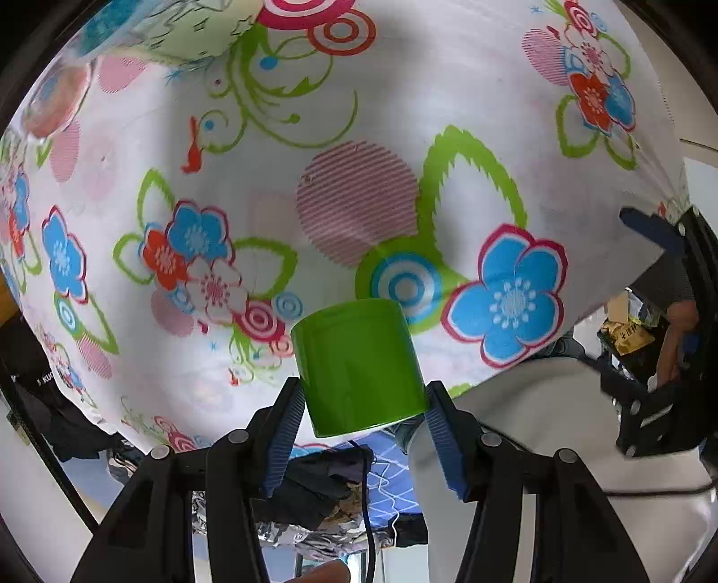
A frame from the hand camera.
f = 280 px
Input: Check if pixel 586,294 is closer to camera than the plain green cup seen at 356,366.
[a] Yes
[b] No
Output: b
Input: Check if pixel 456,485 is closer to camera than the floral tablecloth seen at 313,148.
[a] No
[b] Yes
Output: b
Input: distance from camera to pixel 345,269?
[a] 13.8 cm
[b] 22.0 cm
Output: a
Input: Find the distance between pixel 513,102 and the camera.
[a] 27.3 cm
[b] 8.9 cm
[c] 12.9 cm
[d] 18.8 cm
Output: b
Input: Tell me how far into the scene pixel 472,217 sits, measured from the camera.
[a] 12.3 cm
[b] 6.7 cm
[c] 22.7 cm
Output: a
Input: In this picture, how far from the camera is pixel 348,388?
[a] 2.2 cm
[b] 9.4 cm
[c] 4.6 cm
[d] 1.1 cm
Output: b
